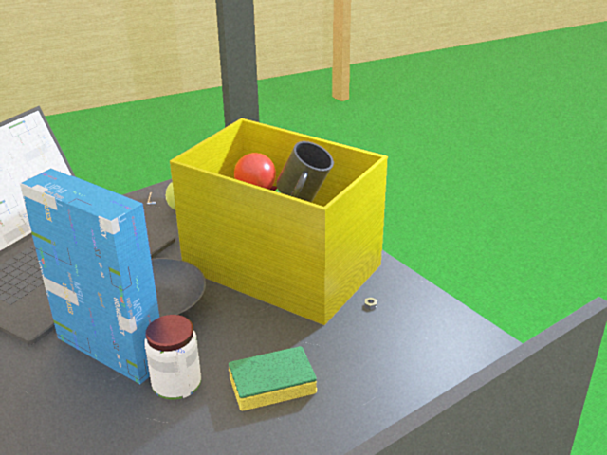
Question: Whats the length of the jar at (173, 356)
Answer: 120 millimeters or so.

Question: Using depth, how far is the mug at (303, 174) from the box at (94, 268)?
Answer: About 354 millimeters, straight-line.

Question: Measure longest side of the box at (94, 268).
Answer: About 304 millimeters, I think.

Question: What's the biggest dimension of the sponge at (272, 378)?
Answer: Around 115 millimeters, longest side.

Question: Planning a pinch grasp on the mug: how wide is it?
Answer: Something like 66 millimeters.

Question: Any idea how wide the jar at (173, 356) is?
Answer: I'd say 69 millimeters.

